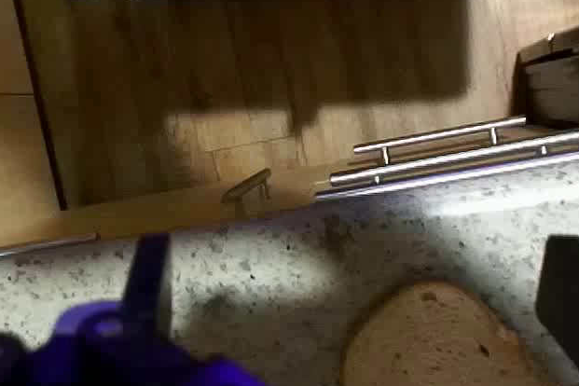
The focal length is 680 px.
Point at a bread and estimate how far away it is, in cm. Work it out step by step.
Position in the image: (445, 348)
Endpoints: (345, 341), (531, 349)
Apparent span = √((531 − 345)² + (349 − 341)²) = 186 px
Physical span ≈ 8.9 cm
Distance = focal length × physical span ÷ apparent span = 680 × 8.9 ÷ 186 = 32.5 cm
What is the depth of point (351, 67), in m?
1.189
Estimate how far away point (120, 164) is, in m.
1.361
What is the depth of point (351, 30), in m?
1.165
